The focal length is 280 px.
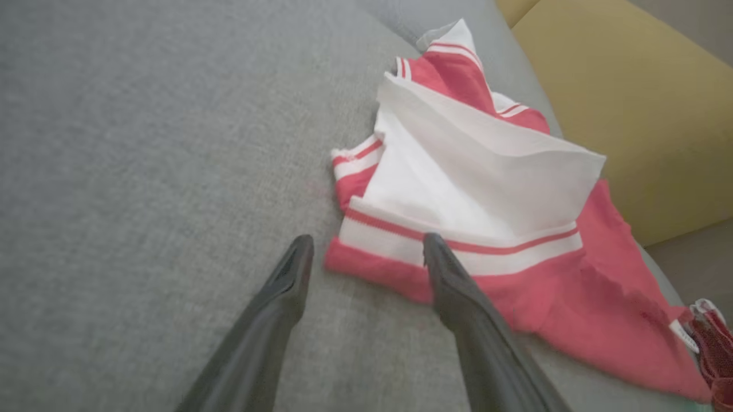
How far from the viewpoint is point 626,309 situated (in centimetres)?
20.3

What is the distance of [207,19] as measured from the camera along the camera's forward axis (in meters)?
0.14

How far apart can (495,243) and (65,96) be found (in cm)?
18.3

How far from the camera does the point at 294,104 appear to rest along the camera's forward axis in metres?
0.14

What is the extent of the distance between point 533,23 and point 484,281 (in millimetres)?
1486

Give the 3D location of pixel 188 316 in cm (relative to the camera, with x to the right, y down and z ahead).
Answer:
(-5.1, 2.8, 7.9)

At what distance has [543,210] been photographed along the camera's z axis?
0.17 meters

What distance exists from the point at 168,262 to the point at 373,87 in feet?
0.52

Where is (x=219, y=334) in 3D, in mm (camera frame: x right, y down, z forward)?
(-43, 34, 81)

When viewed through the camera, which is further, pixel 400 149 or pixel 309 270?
pixel 400 149

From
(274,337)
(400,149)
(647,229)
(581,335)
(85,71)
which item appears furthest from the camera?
(647,229)

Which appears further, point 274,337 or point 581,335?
point 581,335

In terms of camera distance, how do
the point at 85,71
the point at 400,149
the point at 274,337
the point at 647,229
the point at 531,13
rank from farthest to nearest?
the point at 531,13 > the point at 647,229 > the point at 400,149 > the point at 85,71 > the point at 274,337

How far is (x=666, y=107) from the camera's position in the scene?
55.5cm

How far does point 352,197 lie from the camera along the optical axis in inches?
4.33

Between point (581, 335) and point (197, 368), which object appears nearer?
point (197, 368)

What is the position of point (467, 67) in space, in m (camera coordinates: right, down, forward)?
(0.088, -0.132, 0.242)

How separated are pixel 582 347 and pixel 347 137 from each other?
0.19 metres

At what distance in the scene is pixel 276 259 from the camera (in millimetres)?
98

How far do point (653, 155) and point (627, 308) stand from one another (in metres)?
0.56

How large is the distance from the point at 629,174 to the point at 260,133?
2.541 ft

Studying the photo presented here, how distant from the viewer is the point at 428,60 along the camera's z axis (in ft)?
0.81

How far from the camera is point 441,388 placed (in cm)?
11.2
